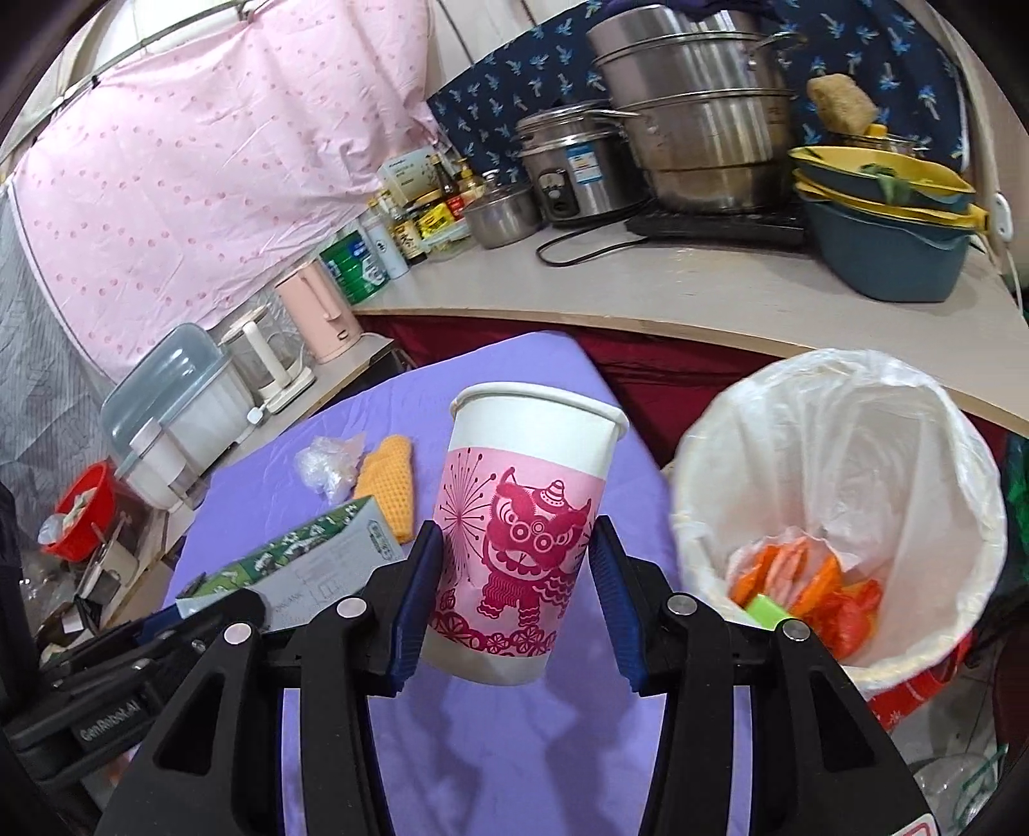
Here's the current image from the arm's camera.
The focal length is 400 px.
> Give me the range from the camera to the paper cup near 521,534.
Maybe 9.7cm.
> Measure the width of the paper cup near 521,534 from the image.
Maybe 4.5cm.
